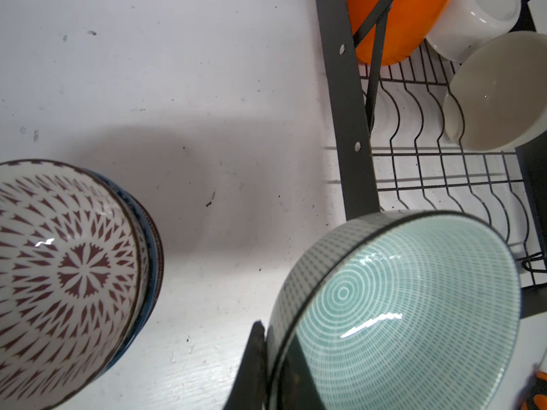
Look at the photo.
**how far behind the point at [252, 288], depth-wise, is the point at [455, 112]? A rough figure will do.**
8 centimeters

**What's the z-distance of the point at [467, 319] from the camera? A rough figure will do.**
11 centimeters

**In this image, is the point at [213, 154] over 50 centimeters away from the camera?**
no

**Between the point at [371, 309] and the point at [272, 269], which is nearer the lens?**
the point at [371, 309]

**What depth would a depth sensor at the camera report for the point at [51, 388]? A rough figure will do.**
11 centimeters

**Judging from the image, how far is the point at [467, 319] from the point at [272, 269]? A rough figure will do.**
15 centimeters

